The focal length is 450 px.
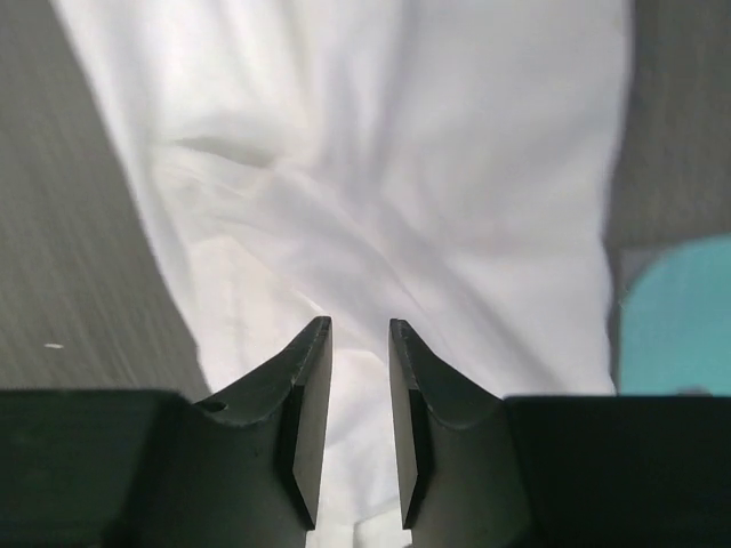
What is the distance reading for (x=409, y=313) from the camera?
0.724 feet

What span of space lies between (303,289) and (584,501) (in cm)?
18.9

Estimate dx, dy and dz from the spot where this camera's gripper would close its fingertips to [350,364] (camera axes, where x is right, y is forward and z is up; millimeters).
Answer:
(-6, 79, -28)

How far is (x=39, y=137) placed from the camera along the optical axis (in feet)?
0.64

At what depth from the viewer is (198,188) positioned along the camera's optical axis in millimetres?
194

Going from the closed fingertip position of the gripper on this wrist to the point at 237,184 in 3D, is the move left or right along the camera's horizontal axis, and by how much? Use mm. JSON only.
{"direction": "left", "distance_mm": 53}

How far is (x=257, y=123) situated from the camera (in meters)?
0.18

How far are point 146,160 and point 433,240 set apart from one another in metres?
0.13

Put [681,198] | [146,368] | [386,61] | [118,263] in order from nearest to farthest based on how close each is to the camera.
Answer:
1. [386,61]
2. [681,198]
3. [118,263]
4. [146,368]

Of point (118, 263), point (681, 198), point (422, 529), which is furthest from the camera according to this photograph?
point (118, 263)

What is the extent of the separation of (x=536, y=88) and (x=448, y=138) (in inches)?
1.55

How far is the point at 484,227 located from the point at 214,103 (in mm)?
128

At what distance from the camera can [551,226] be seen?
20.2 cm

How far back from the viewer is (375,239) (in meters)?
0.21

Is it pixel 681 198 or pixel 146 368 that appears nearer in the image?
pixel 681 198

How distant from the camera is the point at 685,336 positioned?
0.23 m

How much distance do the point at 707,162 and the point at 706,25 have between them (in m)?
0.05

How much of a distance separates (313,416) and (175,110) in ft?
0.49

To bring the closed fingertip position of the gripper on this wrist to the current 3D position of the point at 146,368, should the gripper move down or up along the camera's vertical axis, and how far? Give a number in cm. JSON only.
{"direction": "down", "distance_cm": 3.4}

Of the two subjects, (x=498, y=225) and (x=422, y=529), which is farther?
(x=498, y=225)

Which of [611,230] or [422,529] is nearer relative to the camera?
[422,529]

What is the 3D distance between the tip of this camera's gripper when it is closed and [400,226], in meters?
0.07

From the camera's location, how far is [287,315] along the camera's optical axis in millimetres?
219

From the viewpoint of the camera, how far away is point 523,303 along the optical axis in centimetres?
21.9

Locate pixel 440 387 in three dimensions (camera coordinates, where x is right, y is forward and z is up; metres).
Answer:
(0.014, 0.086, -0.022)

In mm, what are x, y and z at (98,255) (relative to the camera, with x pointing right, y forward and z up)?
(-131, 217, 9)

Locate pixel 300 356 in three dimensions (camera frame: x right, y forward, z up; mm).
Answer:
(-15, 104, -19)
